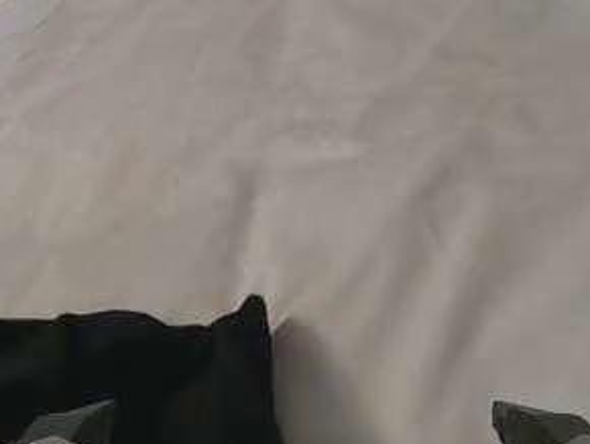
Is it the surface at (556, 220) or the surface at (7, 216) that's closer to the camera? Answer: the surface at (556, 220)
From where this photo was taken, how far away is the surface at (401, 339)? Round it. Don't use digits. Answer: eleven inches
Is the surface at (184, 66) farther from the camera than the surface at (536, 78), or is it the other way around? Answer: the surface at (184, 66)
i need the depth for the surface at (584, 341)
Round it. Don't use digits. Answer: ten inches
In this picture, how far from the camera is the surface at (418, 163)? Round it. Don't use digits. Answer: fifteen inches
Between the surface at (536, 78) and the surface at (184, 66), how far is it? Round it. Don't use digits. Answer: thirteen inches
